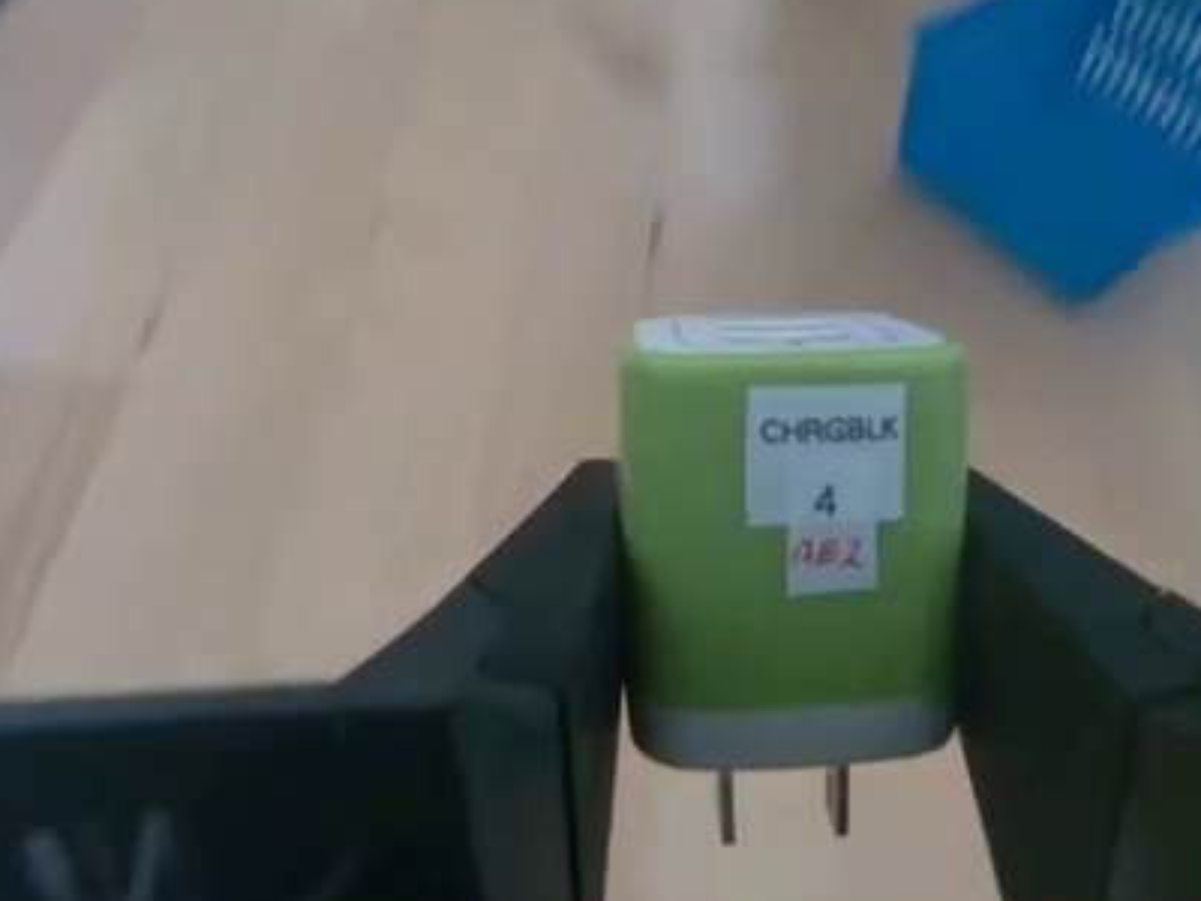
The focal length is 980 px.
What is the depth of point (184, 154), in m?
0.308
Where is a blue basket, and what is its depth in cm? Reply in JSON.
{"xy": [1109, 94], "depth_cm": 42.3}
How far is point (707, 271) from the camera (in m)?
0.321
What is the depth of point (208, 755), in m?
0.034
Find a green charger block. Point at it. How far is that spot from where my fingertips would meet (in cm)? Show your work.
Where the fingertips would meet: at (802, 537), depth ≈ 10.9 cm
Green charger block: at (797, 409), depth ≈ 8.4 cm
Forward = object depth − fingertip depth = 8.4 − 10.9 = -2.5 cm
Right of the fingertips ≈ -0.3 cm
Down from the fingertips ≈ -1.5 cm
Distance = √(forward² + right² + down²) = √((-2.5)² + (-0.3)² + (-1.5)²) = 2.9 cm
